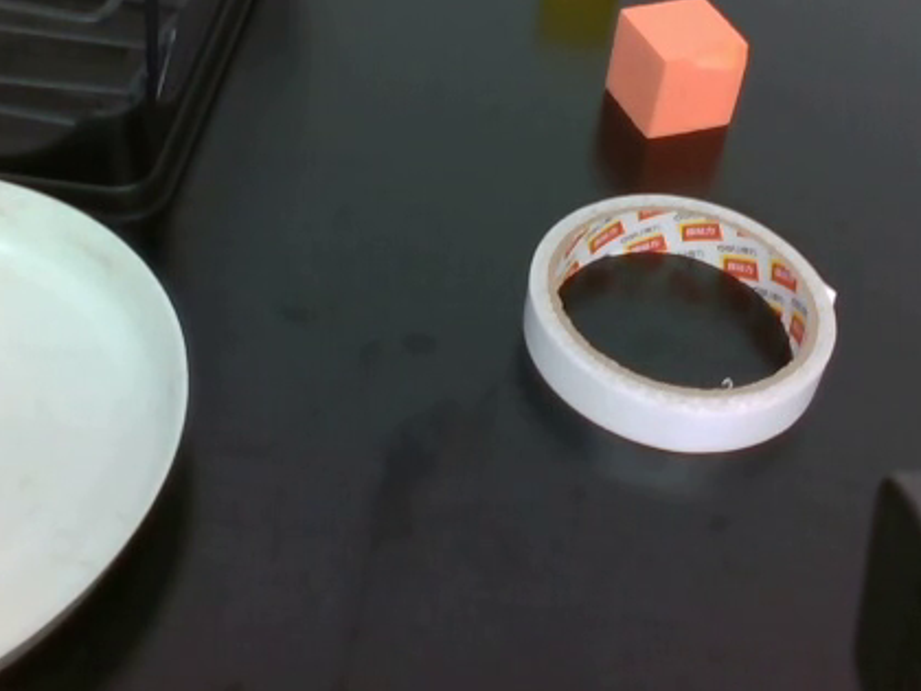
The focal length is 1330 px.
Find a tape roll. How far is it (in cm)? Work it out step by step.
Location: (665, 415)
Edge pixels: (530, 287), (828, 361)
Apparent size = √((828 - 530)² + (361 - 287)²) = 307 px
Physical size ≈ 9.3 cm
Depth = focal length × physical size / apparent size = 1330 × 9.3 / 307 = 40.3 cm
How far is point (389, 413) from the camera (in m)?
0.397
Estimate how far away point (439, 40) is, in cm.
54.9
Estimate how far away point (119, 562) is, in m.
0.348
